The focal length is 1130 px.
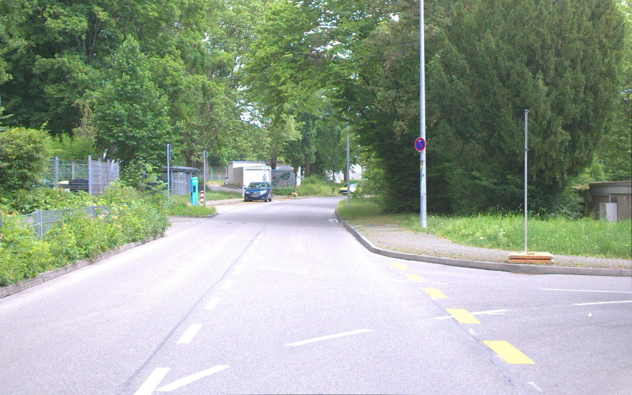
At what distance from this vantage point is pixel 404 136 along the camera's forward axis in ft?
152

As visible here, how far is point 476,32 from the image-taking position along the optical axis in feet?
117

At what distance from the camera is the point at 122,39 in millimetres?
70681

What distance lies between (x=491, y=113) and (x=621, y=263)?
13.9m

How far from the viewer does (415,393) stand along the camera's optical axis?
8.50 m

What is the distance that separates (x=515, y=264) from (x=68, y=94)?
4808 cm

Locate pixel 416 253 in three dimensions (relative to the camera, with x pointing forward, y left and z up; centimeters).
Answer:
(2460, -224, -130)

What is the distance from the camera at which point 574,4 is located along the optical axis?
1322 inches

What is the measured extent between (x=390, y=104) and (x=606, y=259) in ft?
82.3

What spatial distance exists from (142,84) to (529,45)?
89.9 feet

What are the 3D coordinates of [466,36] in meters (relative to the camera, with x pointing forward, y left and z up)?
(36.59, -4.96, 5.05)

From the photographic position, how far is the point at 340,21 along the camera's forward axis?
45.3 m

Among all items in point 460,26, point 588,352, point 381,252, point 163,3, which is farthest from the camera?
point 163,3

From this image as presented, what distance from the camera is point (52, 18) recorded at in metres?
66.8

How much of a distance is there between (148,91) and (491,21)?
81.7 feet

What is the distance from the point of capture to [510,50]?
112 feet

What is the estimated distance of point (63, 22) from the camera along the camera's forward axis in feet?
211

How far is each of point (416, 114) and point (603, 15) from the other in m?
8.52

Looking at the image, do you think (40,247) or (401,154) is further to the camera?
(401,154)

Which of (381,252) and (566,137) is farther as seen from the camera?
(566,137)

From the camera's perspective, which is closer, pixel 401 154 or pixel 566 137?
pixel 566 137

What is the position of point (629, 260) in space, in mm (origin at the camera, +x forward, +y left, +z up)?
(23282, -6522, -1369)

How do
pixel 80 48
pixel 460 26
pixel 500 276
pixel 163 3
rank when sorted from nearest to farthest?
pixel 500 276 → pixel 460 26 → pixel 80 48 → pixel 163 3
